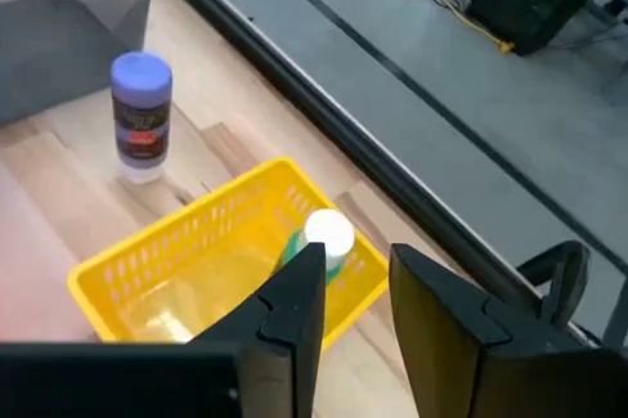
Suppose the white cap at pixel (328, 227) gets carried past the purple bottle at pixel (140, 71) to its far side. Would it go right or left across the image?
Left
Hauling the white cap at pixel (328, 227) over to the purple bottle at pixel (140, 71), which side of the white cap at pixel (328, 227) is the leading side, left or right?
Left
